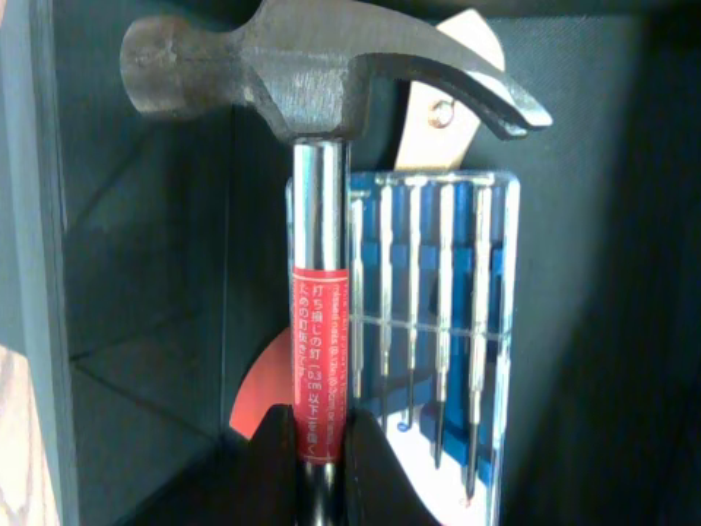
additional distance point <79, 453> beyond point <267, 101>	8 centimetres
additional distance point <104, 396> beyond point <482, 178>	3 centimetres
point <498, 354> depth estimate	14 centimetres
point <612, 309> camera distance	15 centimetres
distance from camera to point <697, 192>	14 centimetres
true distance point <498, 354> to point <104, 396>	13 centimetres
